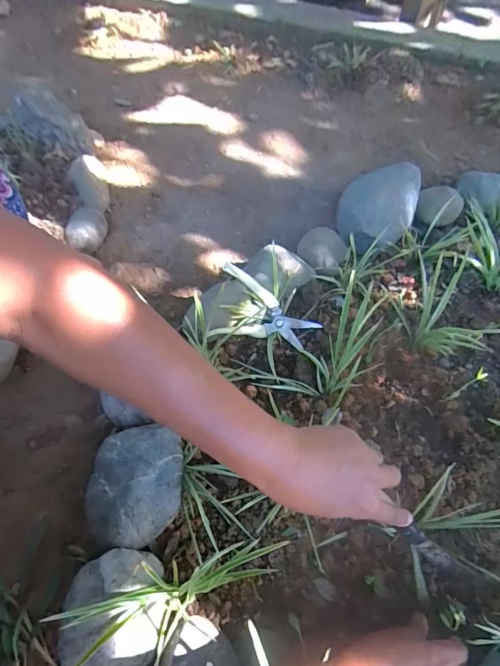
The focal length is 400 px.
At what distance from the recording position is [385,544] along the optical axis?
47.7cm

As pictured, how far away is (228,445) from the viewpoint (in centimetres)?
29.8

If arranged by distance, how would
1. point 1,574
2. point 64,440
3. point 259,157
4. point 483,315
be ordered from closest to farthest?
point 1,574, point 64,440, point 483,315, point 259,157

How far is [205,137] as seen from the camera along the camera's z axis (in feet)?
3.32

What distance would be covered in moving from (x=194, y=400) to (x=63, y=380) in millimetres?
412

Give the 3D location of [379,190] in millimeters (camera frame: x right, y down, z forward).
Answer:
(224, -233, 727)

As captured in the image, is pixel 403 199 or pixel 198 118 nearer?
pixel 403 199

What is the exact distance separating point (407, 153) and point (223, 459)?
86.9cm

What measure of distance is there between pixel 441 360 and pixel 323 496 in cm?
39.3

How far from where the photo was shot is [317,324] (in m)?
0.65

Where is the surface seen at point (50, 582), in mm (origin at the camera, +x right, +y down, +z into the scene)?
(-243, 309, 453)

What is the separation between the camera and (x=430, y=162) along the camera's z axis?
935 mm

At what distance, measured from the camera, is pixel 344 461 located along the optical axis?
1.031 feet

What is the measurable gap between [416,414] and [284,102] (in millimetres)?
865

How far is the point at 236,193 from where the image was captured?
852mm

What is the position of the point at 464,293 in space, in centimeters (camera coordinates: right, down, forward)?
(35.9, -5.6, 67.8)

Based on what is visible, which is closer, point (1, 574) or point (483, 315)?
point (1, 574)

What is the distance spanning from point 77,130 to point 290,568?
35.49 inches

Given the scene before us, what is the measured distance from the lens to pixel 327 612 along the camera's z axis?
0.43m

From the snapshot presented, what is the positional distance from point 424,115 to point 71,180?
0.82 m

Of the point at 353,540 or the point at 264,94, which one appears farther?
the point at 264,94

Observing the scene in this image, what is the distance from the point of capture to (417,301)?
0.68 meters

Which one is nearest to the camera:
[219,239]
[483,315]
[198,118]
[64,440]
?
[64,440]
